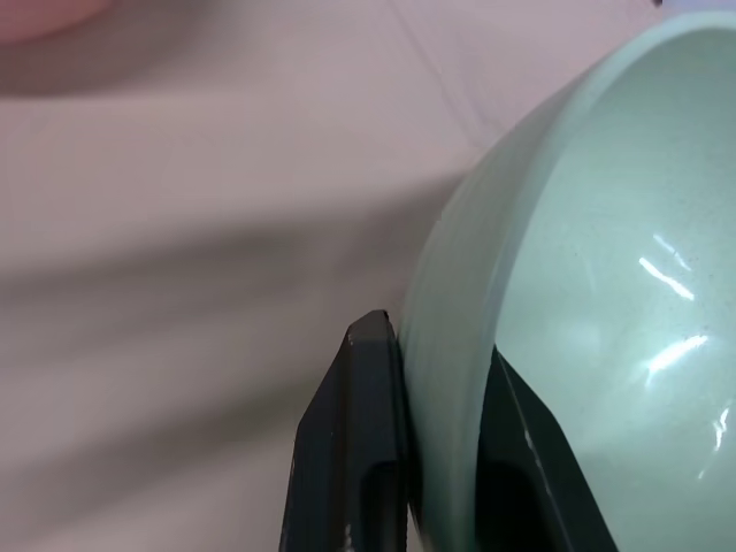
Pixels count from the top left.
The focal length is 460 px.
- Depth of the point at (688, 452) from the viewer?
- 15 cm
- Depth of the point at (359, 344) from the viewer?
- 7 cm
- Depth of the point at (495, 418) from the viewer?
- 6 cm
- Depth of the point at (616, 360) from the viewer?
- 14 cm
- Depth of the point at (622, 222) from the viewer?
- 14 cm
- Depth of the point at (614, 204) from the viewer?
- 13 cm
